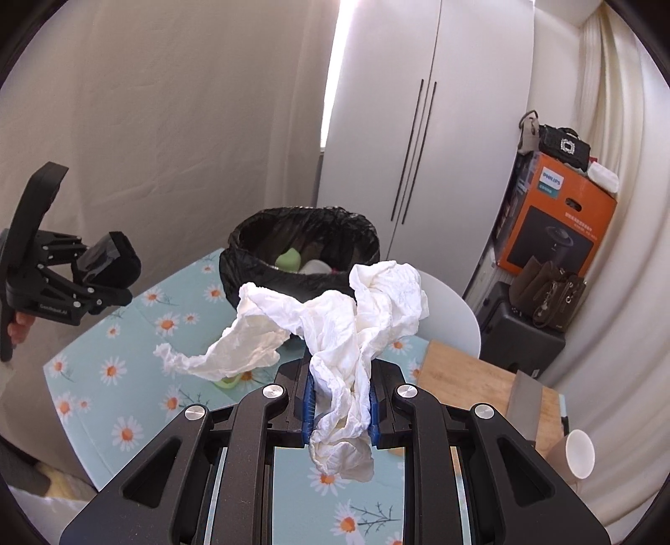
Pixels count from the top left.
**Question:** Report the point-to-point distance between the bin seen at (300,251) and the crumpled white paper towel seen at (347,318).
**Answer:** Approx. 45.5 cm.

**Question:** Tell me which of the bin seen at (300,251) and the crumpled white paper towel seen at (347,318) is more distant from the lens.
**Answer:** The bin.

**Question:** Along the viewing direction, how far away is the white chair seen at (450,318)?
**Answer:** Approx. 53.4 cm.

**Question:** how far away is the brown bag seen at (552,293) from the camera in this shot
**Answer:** Approx. 67.9 cm.

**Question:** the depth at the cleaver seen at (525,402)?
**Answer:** Approx. 35.4 cm.

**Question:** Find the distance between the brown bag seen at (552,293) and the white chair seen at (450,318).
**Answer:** Approx. 54.4 cm.

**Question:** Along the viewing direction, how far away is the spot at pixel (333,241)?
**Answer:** Approx. 51.5 cm.

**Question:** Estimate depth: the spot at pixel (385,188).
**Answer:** Approx. 129.6 cm.

